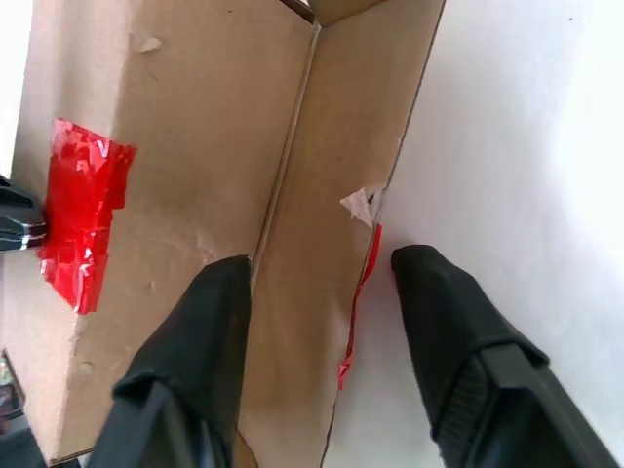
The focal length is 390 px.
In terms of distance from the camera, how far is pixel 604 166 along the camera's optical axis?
8.0cm

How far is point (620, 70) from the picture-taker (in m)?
0.08

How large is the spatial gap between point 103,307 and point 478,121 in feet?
0.34

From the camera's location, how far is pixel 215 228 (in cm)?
10.8

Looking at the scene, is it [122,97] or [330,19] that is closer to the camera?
[122,97]

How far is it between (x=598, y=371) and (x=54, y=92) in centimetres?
14.2

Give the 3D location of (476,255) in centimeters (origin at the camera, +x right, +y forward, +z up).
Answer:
(4.2, 9.5, -0.5)

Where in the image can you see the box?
[336,292]

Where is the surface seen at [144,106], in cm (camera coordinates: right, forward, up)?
(-3.5, 8.3, 2.8)

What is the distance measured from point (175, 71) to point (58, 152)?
0.119ft

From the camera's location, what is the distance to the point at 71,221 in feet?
0.29

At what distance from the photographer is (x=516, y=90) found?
0.09m

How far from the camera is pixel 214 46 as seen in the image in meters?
0.09

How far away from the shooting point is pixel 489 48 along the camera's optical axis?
95 millimetres

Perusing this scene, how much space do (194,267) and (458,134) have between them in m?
0.08

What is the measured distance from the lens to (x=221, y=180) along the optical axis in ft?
0.34

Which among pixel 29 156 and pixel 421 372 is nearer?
pixel 421 372
